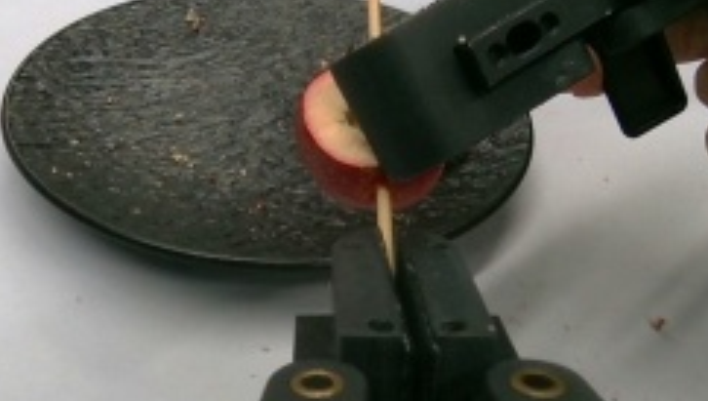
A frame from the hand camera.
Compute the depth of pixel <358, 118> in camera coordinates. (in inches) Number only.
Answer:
4.2
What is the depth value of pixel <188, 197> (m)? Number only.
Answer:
0.219
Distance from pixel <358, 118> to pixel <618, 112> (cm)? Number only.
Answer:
8.6
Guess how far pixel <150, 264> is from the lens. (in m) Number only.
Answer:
0.208
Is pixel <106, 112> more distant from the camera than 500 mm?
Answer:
no
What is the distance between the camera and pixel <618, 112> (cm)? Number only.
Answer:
16.3
